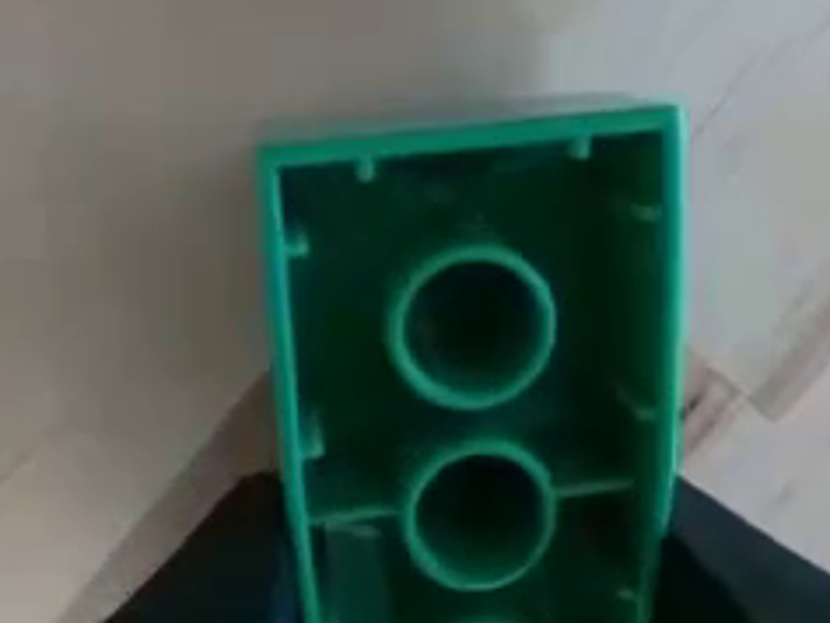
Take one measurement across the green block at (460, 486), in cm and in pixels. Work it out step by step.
True size: about 3.1 cm
Edge pixels: (289, 499), (673, 471)
Apparent size = sqrt((673 - 289)^2 + (499 - 471)^2) = 385 px
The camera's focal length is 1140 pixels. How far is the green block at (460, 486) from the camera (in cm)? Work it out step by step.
Depth = focal length * true size / apparent size = 1140 * 3.1 / 385 = 9.2 cm
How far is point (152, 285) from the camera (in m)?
0.108
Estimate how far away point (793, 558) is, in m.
0.085
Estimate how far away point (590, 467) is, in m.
0.094
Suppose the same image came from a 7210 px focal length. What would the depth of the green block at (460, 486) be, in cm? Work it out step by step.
Depth = focal length * true size / apparent size = 7210 * 3.1 / 385 = 58.1 cm
